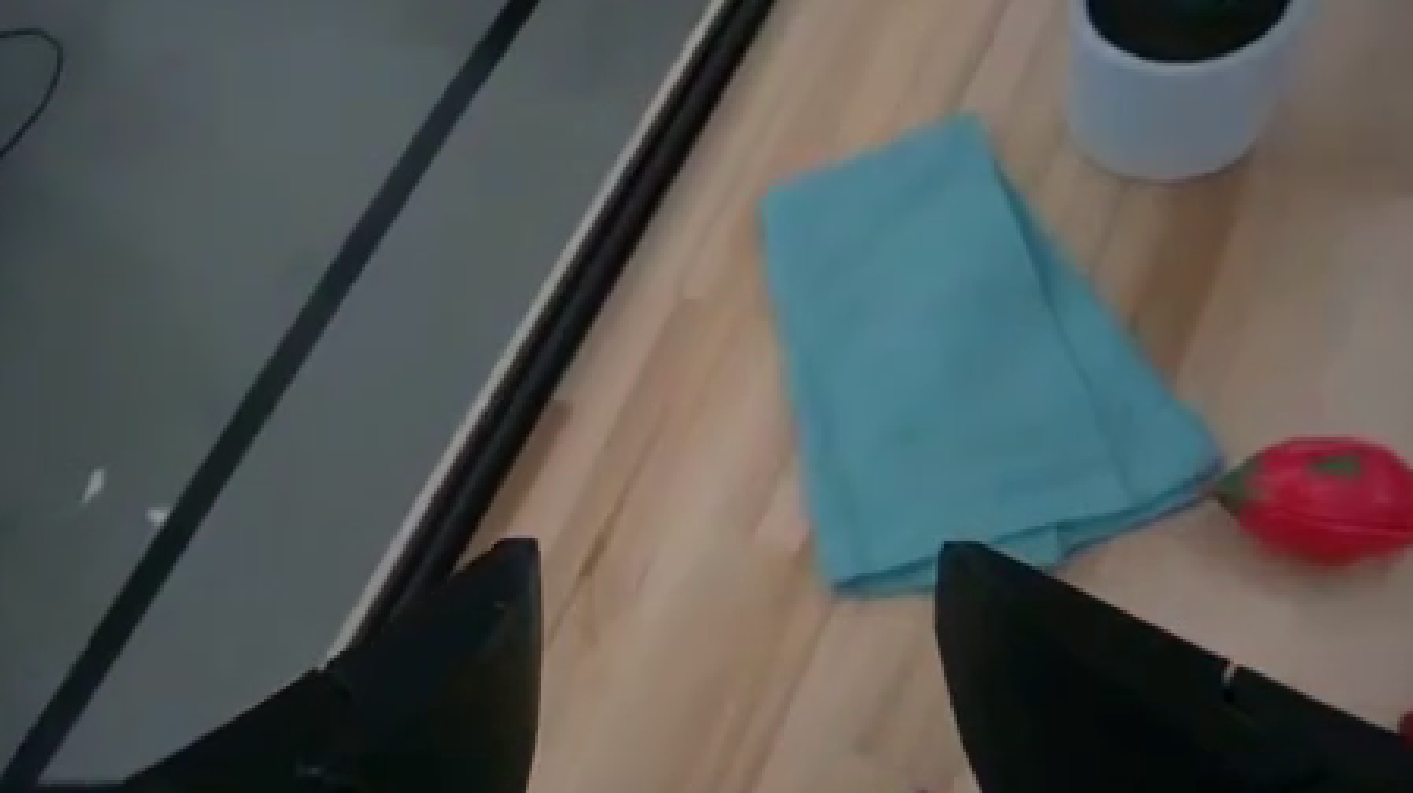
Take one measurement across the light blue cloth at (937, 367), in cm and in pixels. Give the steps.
Real span ≈ 14.7 cm
Edge pixels: (796, 424), (1100, 302)
Span in pixels = √((1100 − 796)² + (424 − 302)²) = 328 px
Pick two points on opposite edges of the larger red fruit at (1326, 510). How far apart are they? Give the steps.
Real span ≈ 4.5 cm
Edge pixels: (1326, 438), (1326, 561)
Span in pixels = 561 − 438 = 123 px
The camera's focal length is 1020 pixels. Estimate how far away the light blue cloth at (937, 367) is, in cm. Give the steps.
Distance from the camera = focal length × real span / span in pixels = 1020 × 14.7 / 328 = 45.7 cm
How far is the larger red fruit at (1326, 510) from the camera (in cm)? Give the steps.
Distance from the camera = focal length × real span / span in pixels = 1020 × 4.5 / 123 = 37.3 cm
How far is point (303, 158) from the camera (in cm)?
196.7
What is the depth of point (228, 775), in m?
0.060
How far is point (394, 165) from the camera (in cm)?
188.4
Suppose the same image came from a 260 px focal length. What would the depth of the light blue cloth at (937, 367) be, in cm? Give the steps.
Distance from the camera = focal length × real span / span in pixels = 260 × 14.7 / 328 = 11.7 cm
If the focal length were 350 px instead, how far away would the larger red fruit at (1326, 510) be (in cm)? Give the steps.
Distance from the camera = focal length × real span / span in pixels = 350 × 4.5 / 123 = 12.8 cm
